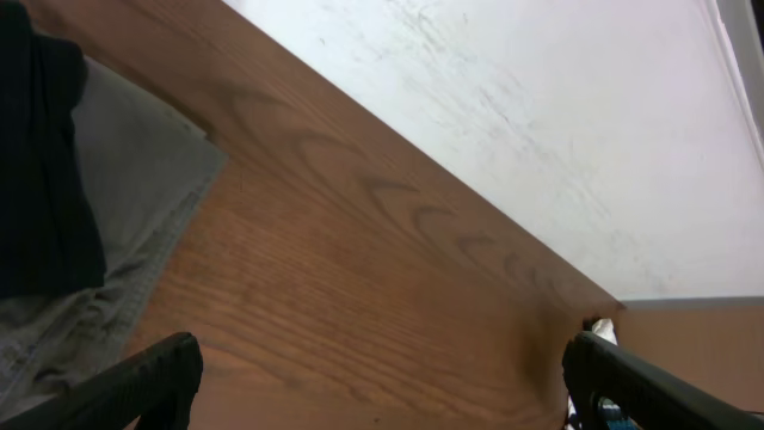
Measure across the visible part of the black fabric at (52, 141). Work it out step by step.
True size: about 16.1 cm
Edge pixels: (52, 38), (52, 294)
Size in the image = 294 - 38 = 256 px
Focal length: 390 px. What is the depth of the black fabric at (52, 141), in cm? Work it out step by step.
Depth = focal length * true size / size in the image = 390 * 16.1 / 256 = 24.5 cm
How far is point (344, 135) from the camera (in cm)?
48.9
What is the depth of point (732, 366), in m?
0.85
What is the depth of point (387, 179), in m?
0.53
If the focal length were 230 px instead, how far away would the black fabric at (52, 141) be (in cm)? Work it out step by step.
Depth = focal length * true size / size in the image = 230 * 16.1 / 256 = 14.5 cm
